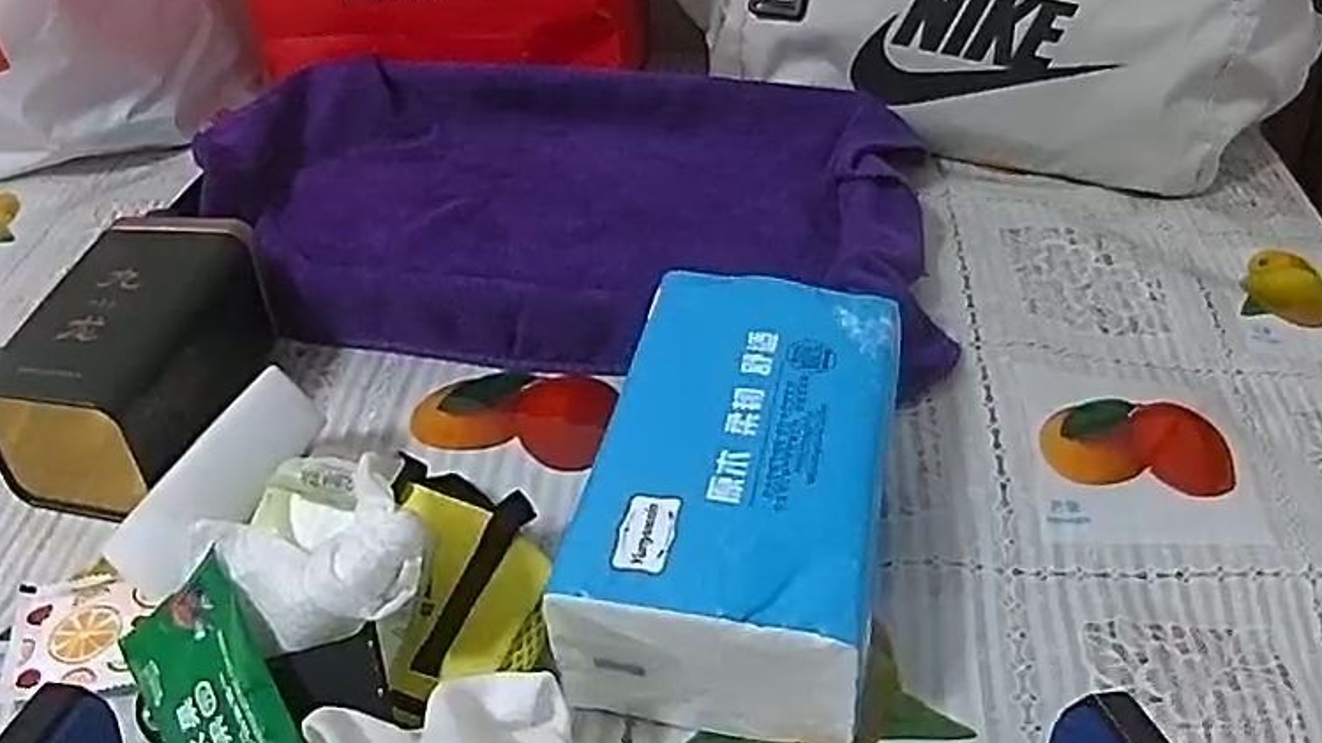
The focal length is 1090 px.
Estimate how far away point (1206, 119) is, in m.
0.508
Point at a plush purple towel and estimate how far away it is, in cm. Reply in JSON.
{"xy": [470, 214], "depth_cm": 54.0}
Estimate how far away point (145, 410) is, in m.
0.374
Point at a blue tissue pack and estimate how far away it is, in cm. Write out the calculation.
Pixel: (715, 572)
Edges: (586, 484), (876, 526)
Size in the image = √((876 − 586)² + (526 − 484)²) = 293 px
Physical size ≈ 8.5 cm
Depth = focal length × physical size ÷ size in the image = 1090 × 8.5 ÷ 293 = 31.6 cm
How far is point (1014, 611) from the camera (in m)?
0.338
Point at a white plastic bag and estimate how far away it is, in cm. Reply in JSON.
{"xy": [29, 23], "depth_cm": 53.2}
